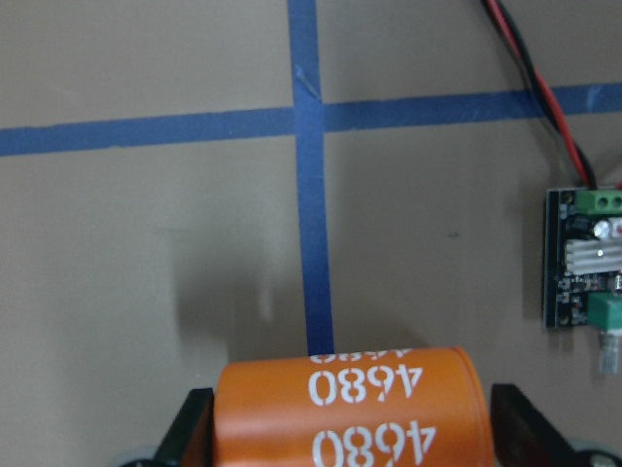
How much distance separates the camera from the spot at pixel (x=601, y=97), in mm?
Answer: approximately 160 millimeters
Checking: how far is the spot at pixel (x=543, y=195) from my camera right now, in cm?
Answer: approximately 16.4 centimeters
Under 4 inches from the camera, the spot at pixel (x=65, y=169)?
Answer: no
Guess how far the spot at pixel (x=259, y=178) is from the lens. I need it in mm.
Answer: approximately 167 millimeters
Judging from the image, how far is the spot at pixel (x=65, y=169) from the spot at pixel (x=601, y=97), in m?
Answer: approximately 0.197 meters
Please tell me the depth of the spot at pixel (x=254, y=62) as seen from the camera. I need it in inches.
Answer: approximately 6.4 inches
